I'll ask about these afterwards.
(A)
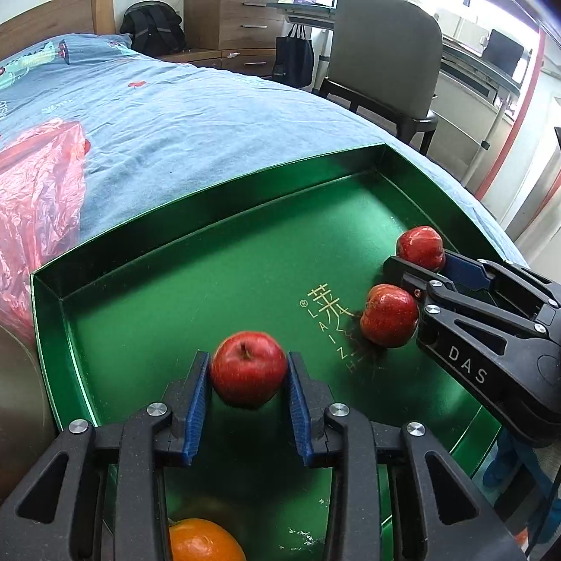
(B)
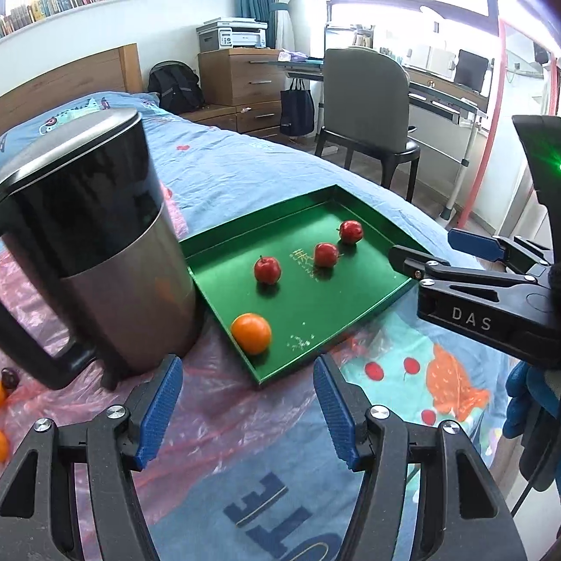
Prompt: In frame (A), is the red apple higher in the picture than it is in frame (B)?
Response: no

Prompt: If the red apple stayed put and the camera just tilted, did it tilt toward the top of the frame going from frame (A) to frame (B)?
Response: no

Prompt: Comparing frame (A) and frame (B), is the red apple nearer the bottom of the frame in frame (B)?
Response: no

